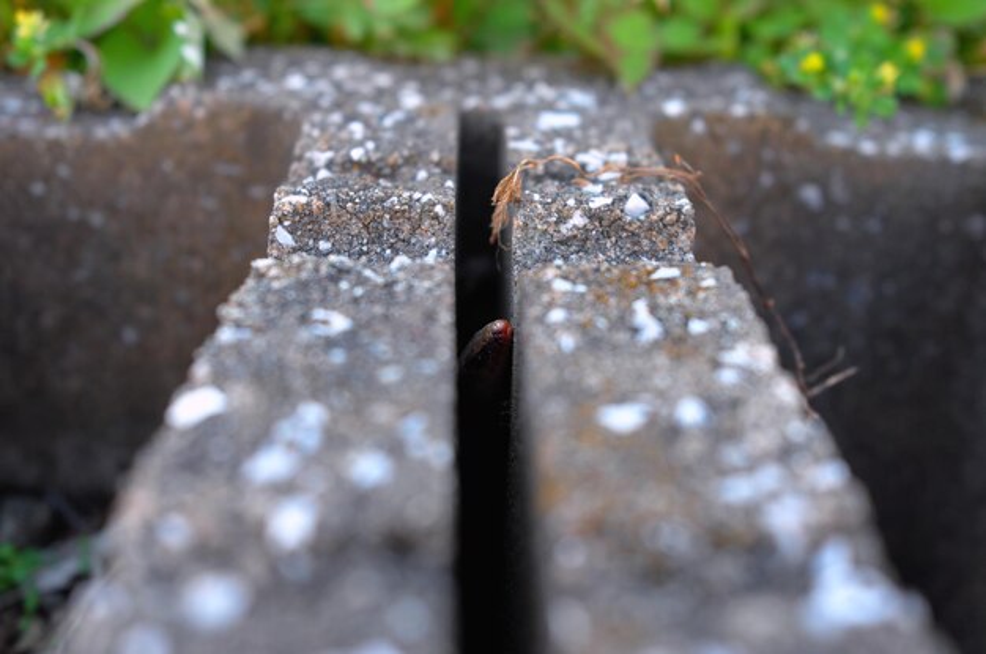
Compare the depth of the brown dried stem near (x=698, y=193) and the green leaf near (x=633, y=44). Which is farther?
the green leaf
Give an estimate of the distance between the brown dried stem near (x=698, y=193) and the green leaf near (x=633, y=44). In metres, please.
0.071 metres
